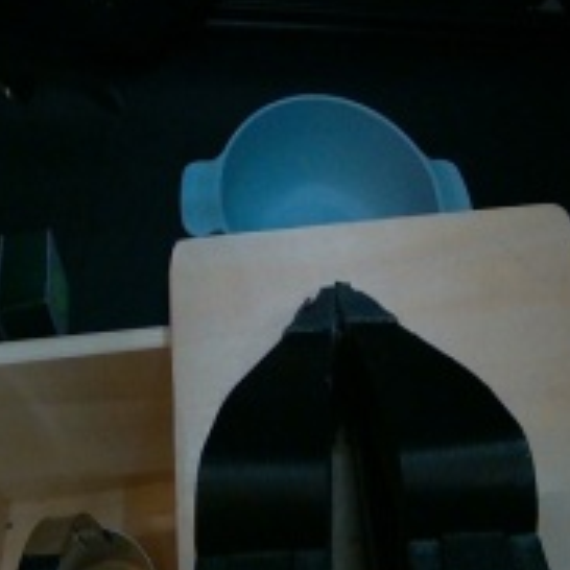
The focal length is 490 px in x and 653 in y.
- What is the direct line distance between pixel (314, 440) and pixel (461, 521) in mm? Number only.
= 23
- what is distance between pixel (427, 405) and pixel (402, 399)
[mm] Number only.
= 5
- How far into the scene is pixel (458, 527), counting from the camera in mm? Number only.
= 71
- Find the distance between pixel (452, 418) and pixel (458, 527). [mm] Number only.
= 13
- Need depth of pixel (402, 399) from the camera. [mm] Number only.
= 86
